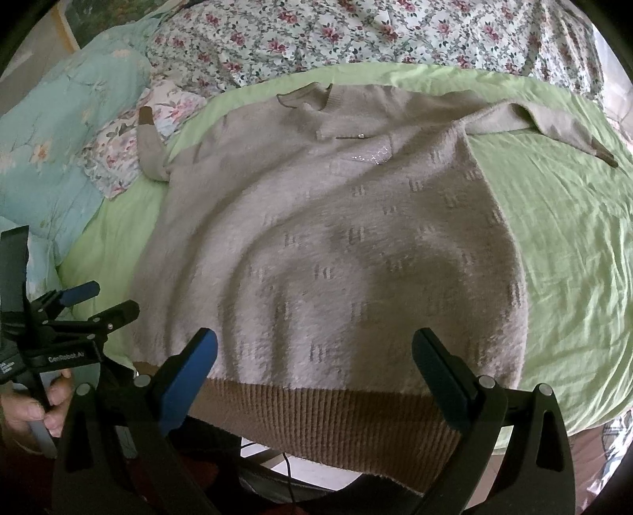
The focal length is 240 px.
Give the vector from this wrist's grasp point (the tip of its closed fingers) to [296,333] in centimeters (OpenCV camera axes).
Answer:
(-1.6, 2.8, 7.4)

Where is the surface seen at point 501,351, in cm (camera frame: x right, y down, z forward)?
(12.7, 6.2, 11.8)

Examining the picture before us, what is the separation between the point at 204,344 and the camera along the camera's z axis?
0.094 m

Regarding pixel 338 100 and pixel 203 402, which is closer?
pixel 203 402

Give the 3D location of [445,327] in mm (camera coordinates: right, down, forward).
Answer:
(98, 51, 156)

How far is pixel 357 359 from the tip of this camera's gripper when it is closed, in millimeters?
75

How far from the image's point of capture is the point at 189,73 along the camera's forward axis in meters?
0.555

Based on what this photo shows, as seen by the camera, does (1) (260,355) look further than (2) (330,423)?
Yes

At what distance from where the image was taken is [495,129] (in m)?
0.265

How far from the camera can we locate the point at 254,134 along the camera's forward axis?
0.417 meters

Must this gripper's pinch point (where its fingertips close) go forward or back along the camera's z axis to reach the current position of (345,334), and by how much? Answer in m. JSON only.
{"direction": "forward", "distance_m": 0.063}

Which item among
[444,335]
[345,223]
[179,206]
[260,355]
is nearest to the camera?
[444,335]

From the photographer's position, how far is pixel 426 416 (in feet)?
0.450

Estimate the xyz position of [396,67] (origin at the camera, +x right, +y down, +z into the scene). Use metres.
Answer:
(0.210, -0.489, 0.448)

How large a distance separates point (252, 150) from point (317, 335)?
33.5 centimetres

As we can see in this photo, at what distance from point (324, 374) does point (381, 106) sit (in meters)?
0.439

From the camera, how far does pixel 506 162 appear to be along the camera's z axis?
0.750ft

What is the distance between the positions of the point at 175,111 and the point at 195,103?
72mm

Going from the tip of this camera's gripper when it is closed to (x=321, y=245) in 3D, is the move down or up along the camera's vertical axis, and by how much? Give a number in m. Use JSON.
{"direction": "up", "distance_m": 0.050}

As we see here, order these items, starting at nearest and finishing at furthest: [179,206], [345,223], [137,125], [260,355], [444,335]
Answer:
[444,335] < [260,355] < [345,223] < [179,206] < [137,125]

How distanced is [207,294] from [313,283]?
0.412 ft

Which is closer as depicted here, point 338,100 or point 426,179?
point 426,179

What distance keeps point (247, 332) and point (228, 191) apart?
0.703ft

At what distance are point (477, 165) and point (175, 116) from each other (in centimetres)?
76.9

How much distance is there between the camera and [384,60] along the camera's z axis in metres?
0.466

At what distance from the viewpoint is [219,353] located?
0.707 ft

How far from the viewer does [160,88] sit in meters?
0.524
